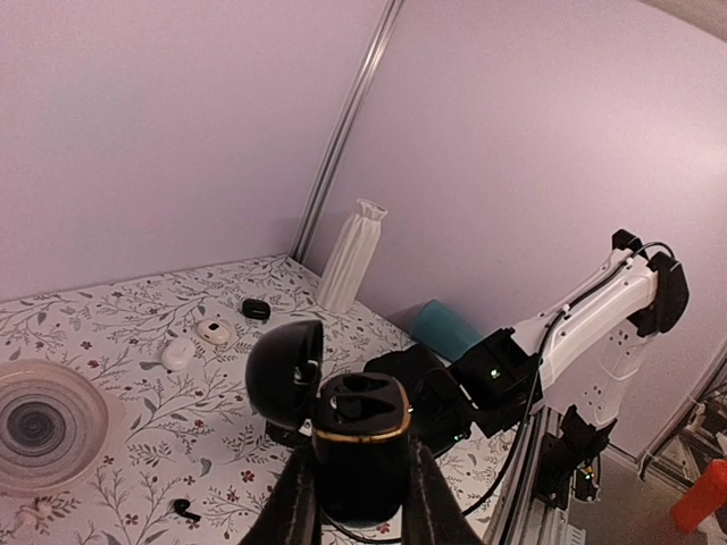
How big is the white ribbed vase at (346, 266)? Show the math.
Real span ≈ 24.7 cm
Endpoints: (329, 310), (373, 202)
Apparent span = √((373 - 329)² + (310 - 202)²) = 117 px
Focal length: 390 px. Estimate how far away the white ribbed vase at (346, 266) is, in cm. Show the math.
Distance from the camera = focal length × real span / apparent span = 390 × 24.7 / 117 = 82.3 cm
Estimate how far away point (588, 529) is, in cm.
44.6
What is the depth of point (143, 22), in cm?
41.9
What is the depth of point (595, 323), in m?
0.339
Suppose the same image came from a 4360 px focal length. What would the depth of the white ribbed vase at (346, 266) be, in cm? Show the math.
Distance from the camera = focal length × real span / apparent span = 4360 × 24.7 / 117 = 920.4 cm
